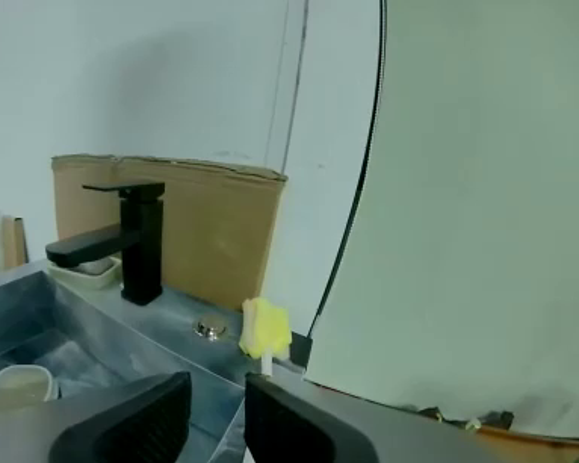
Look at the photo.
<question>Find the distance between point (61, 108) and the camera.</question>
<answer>It's roughly 37.1 centimetres from the lens.</answer>
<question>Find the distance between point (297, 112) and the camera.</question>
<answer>It's roughly 29.2 centimetres from the lens.</answer>
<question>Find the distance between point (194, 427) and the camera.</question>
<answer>It's roughly 22.6 centimetres from the lens.</answer>
